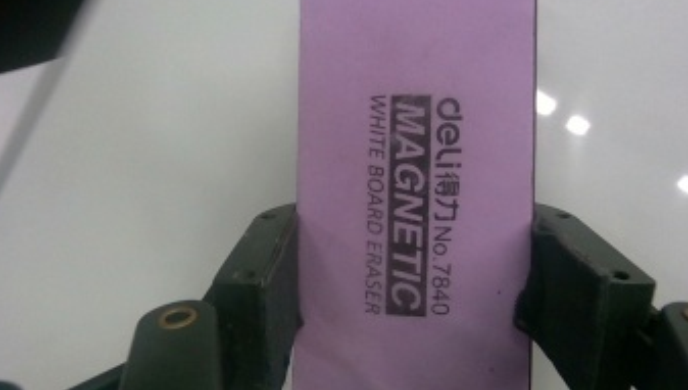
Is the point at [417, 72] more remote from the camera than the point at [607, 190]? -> no
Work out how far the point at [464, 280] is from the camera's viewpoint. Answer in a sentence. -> The distance between the camera and the point at [464, 280] comes out to 86 millimetres.
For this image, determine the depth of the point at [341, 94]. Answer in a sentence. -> From the lens, the point at [341, 94] is about 86 millimetres away.
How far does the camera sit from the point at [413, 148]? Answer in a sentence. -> The camera is separated from the point at [413, 148] by 83 millimetres.
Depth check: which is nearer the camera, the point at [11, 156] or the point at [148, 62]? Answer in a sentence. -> Comparing how far the point at [11, 156] and the point at [148, 62] are from the camera, the nearer is the point at [148, 62].
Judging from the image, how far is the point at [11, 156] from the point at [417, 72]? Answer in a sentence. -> The distance from the point at [11, 156] to the point at [417, 72] is 334 millimetres.
